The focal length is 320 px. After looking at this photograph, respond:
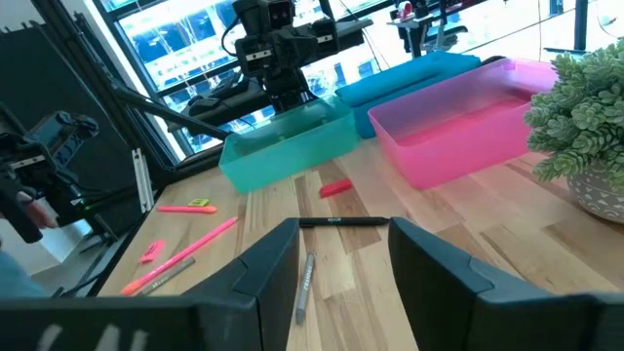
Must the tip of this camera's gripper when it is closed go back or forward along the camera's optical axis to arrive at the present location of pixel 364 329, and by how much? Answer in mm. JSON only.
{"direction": "forward", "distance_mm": 158}

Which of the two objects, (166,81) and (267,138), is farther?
(166,81)

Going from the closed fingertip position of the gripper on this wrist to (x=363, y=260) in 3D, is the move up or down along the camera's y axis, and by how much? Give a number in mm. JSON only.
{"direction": "down", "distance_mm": 71}

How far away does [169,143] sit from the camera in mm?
788

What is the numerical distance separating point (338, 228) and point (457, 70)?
45.6 centimetres

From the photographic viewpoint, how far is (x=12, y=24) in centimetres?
167.6

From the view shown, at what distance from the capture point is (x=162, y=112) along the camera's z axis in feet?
2.273

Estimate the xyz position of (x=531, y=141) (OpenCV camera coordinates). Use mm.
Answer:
(189, -31, 278)

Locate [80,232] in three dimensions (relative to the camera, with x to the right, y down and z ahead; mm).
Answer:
(-2279, 538, 2993)

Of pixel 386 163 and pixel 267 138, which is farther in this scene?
pixel 267 138

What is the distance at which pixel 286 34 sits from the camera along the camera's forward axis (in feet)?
1.720

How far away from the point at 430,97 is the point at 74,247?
3.403 meters

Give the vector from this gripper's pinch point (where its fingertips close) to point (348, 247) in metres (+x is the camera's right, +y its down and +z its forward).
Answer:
(0.024, 0.063, 0.254)

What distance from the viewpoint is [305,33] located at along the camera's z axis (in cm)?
54.7

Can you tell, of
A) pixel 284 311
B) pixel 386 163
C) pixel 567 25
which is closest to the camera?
pixel 284 311

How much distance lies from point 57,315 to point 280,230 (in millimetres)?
61

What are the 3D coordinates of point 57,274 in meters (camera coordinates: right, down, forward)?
(-2.104, 0.789, 2.514)

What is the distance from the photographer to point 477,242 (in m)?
0.306

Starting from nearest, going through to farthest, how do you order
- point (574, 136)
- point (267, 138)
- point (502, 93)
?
point (574, 136)
point (502, 93)
point (267, 138)

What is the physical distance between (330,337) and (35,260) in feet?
10.762

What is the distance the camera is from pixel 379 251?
34.0cm

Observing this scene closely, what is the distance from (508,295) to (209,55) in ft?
11.555

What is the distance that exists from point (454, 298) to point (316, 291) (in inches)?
10.76

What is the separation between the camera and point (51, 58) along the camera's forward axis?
1.702 meters

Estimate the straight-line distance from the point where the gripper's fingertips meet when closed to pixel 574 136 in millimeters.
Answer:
230

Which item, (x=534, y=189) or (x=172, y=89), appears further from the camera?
(x=172, y=89)

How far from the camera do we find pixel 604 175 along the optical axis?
0.771 feet
